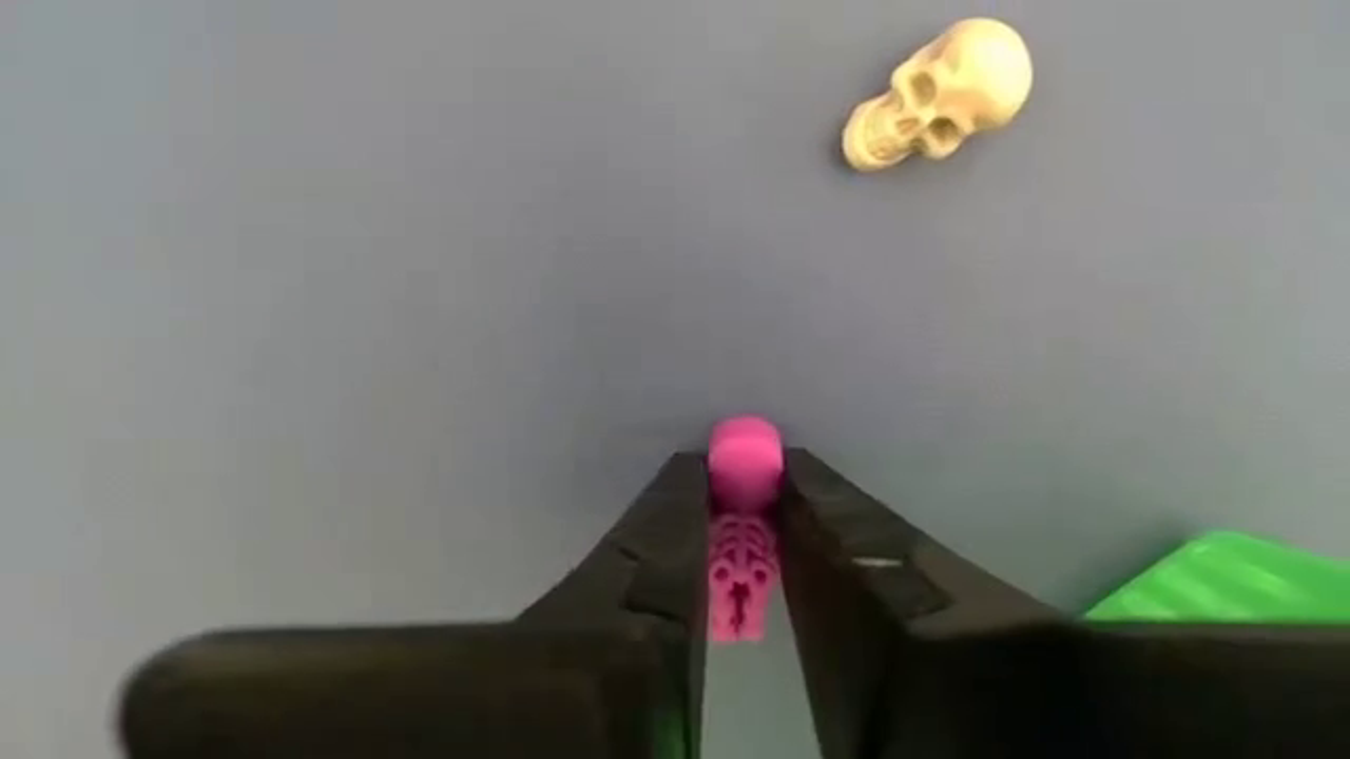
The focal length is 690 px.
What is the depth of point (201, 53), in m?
0.088
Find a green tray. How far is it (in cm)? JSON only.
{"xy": [1235, 578], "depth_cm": 10.4}
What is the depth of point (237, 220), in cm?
9.3
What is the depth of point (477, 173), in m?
0.094
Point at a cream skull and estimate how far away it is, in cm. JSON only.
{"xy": [958, 93], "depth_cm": 8.7}
